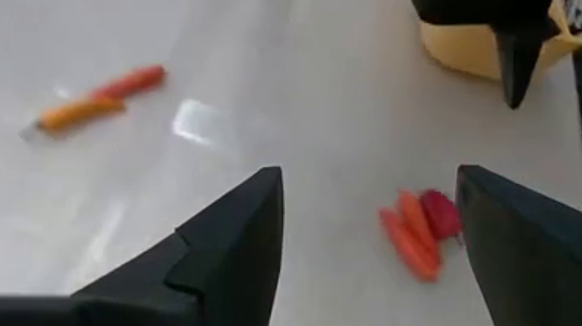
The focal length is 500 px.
Determine the axial distance between the fingertips and the orange carrot stick at <415, 257>. Answer in millimeters.
Answer:
Approximately 189 mm
Need to align with the orange carrot stick at <415, 257>: what's my horizontal and vertical correction? Answer in millimeters.
Answer:
53 mm right and 156 mm down
